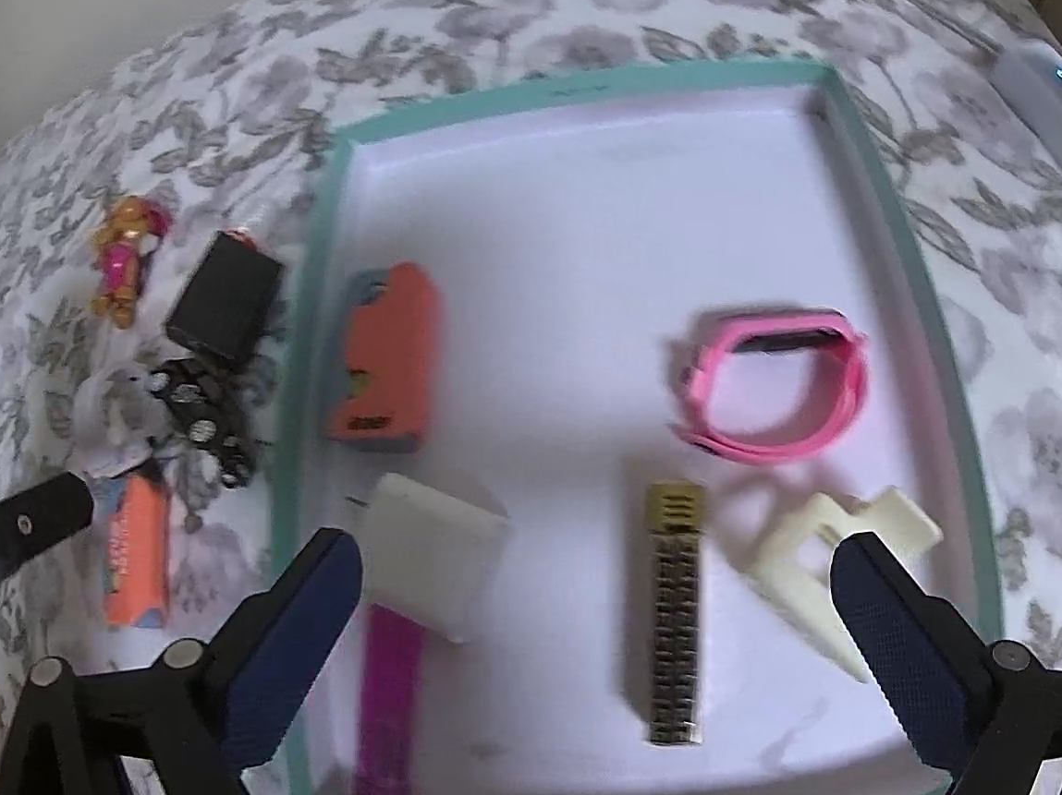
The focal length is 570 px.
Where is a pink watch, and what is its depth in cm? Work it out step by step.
Position in the image: (820, 331)
Opposite edges: (773, 312), (773, 464)
Span in the image = 464 - 312 = 152 px
Physical span ≈ 4.9 cm
Distance = focal length × physical span / span in the image = 570 × 4.9 / 152 = 18.4 cm
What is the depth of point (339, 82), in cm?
29.4
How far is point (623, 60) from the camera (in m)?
0.268
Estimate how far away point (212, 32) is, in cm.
37.3
